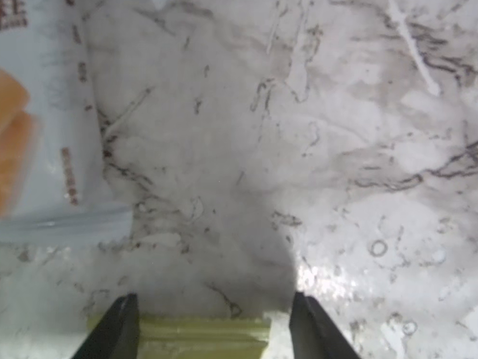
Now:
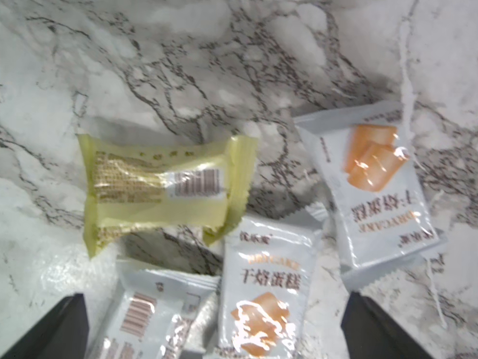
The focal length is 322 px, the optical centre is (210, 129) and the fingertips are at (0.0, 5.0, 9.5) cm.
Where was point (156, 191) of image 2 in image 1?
out of view
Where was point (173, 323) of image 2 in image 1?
out of view
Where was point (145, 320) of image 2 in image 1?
out of view
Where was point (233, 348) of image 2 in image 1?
out of view
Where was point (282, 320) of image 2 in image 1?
[18, 114]
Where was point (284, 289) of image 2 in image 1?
out of view
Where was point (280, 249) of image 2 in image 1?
out of view
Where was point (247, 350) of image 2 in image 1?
out of view
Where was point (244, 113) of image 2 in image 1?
out of view
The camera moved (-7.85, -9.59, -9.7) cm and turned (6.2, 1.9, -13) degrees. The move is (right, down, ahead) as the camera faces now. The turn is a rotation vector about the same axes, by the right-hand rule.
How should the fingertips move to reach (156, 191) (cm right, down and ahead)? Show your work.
Same point in image 1: out of view, so can't triangulate
Depth ≈ 14.6 cm
Right of the camera ≈ -2.5 cm
Down from the camera ≈ 2.6 cm
From the fingertips = (right, down, depth) − fingertips = (-2.5, 2.6, 14.6) − (0.0, 5.0, 9.5) = (-2.5, -2.4, 5.1) cm
Between the fingers? no
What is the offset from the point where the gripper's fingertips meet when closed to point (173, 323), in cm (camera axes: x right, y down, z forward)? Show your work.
Same point in image 1: out of view, so can't triangulate
Depth ≈ 16.1 cm
Right of the camera ≈ -1.8 cm
Down from the camera ≈ 9.1 cm
From the fingertips = (right, down, depth) − fingertips = (-1.8, 9.1, 16.1) − (0.0, 5.0, 9.5) = (-1.8, 4.1, 6.6) cm
Between the fingers? no
